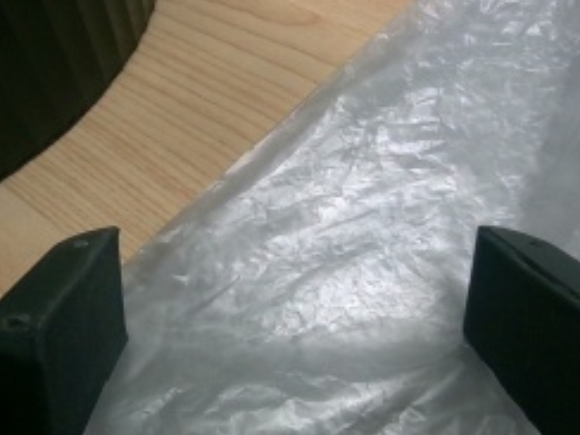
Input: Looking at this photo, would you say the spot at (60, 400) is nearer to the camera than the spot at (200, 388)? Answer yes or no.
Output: yes
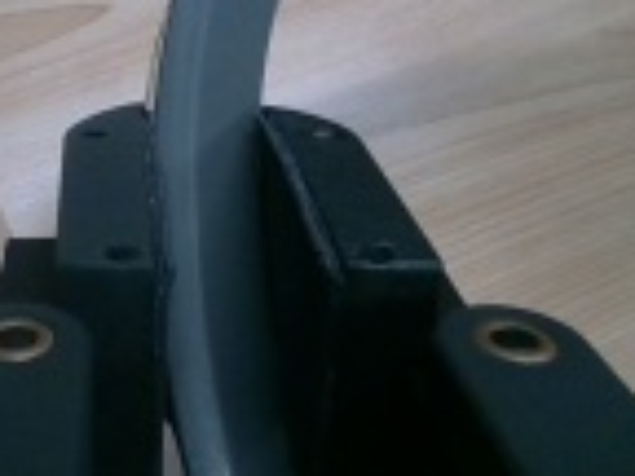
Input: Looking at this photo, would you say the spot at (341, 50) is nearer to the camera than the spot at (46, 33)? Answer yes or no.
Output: no
